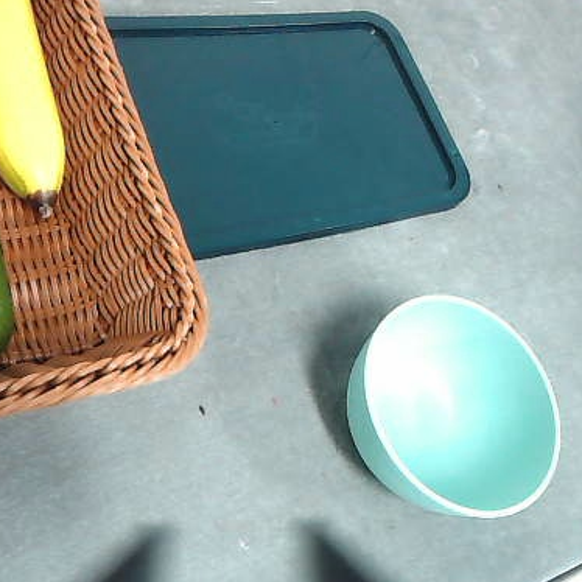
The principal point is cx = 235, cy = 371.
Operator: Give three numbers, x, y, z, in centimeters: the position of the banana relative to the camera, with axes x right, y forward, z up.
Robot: -10.8, 34.2, 13.5
